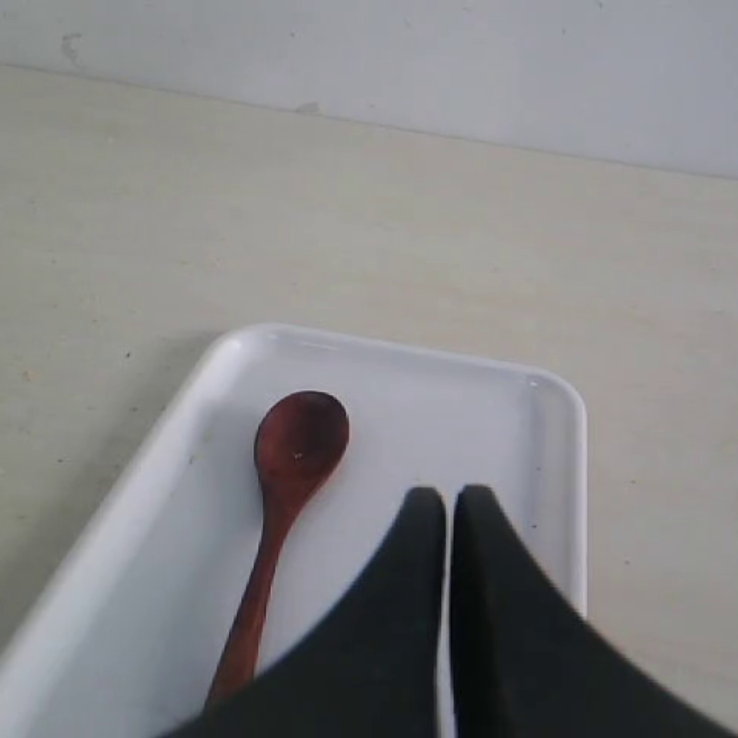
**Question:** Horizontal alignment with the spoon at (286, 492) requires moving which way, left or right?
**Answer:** left

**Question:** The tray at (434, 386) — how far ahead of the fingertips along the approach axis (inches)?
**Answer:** 10

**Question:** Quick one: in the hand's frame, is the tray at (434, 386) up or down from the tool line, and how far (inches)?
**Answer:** down 4

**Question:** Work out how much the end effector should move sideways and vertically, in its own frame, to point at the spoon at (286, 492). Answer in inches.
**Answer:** left 3 and down 4

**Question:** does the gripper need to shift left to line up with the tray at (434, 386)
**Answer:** Yes.

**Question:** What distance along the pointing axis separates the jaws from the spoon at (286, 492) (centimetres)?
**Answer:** 18

